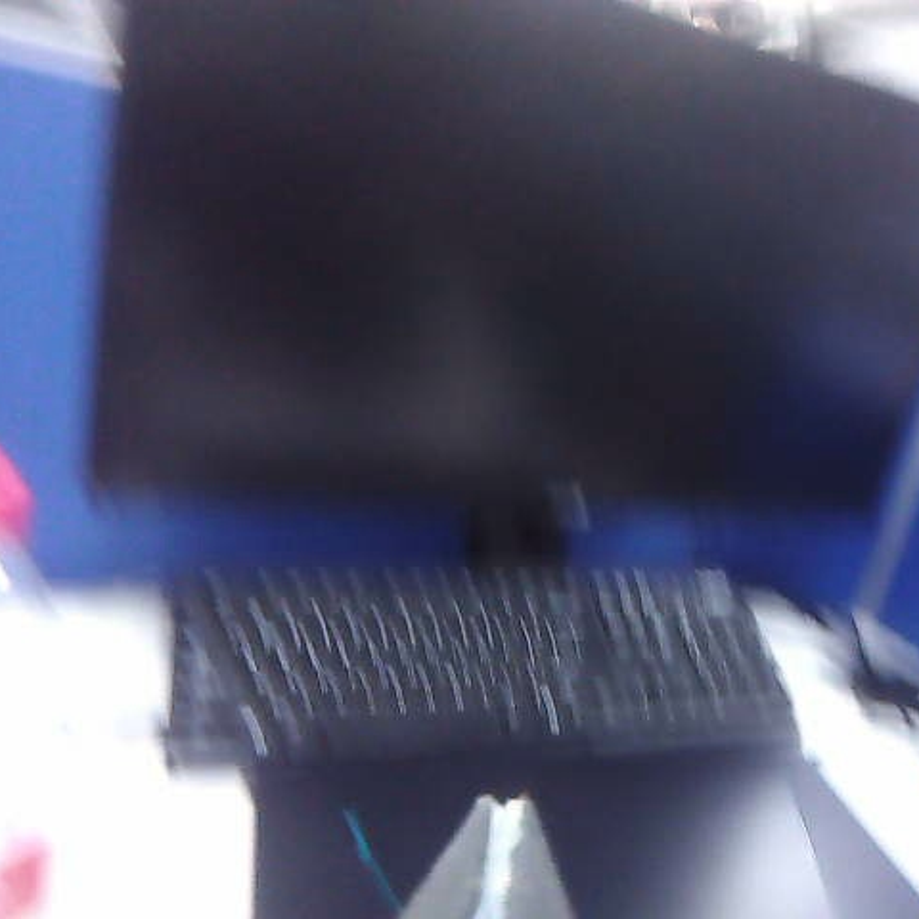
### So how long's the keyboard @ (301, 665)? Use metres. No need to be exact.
0.42

